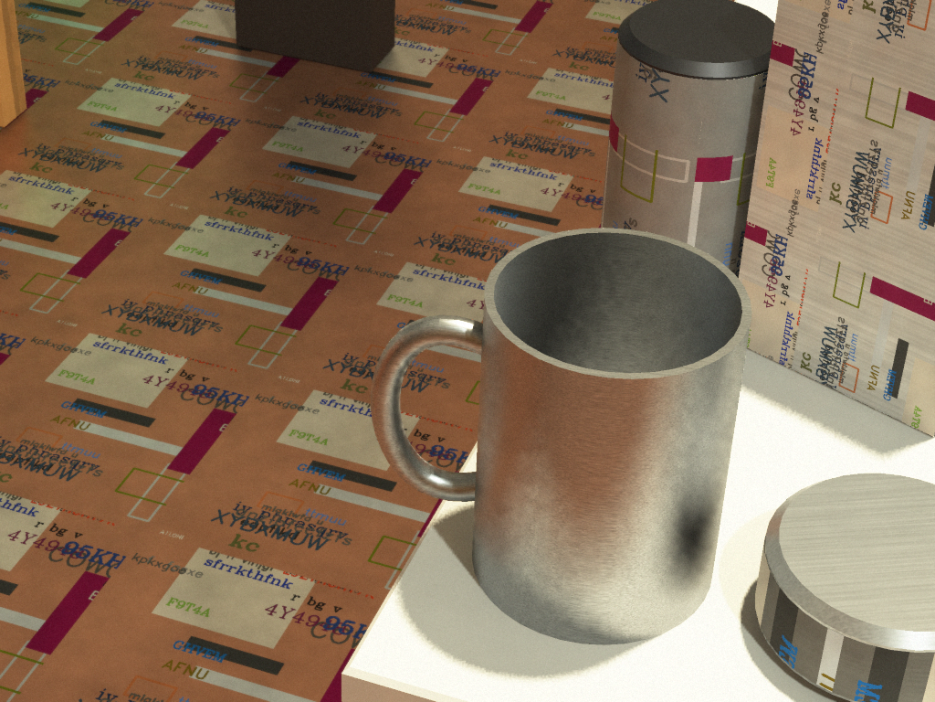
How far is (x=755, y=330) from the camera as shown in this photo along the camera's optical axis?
2.444ft

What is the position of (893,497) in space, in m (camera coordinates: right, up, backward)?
(0.144, -0.050, -0.625)

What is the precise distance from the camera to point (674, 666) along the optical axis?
1.987 feet

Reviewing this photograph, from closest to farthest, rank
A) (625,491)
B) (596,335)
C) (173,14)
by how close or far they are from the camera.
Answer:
(625,491) → (596,335) → (173,14)

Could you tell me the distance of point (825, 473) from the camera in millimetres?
690

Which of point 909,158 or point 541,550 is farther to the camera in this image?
point 909,158

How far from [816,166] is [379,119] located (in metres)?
1.93

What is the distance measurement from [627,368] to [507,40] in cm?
220.4

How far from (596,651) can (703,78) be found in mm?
221

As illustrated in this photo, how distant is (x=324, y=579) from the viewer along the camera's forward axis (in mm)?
1825

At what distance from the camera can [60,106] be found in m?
2.58

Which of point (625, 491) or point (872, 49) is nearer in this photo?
point (625, 491)

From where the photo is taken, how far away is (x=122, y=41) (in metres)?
2.75

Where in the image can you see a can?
(687, 122)

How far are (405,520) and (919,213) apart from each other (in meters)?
1.27

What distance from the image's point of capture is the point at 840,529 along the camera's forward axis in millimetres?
611

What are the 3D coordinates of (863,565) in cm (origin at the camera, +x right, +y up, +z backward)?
(12.8, -6.9, -59.7)

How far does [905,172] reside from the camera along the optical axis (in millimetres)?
664
